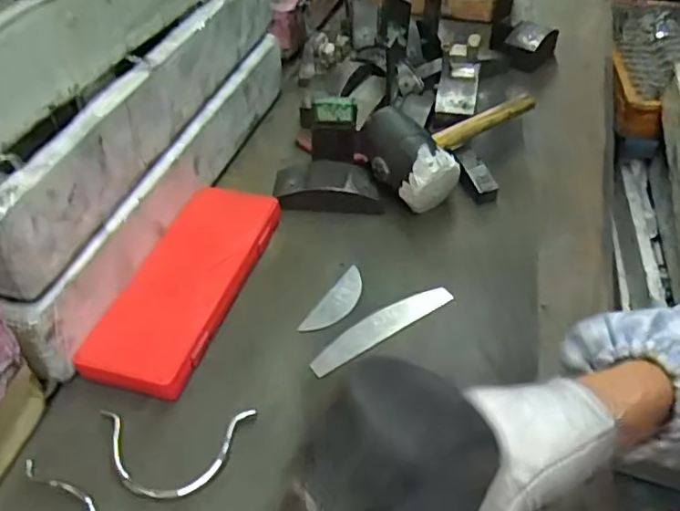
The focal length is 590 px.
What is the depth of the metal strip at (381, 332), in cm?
56.0
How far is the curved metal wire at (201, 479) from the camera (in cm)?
46.4
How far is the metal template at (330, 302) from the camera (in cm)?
58.7
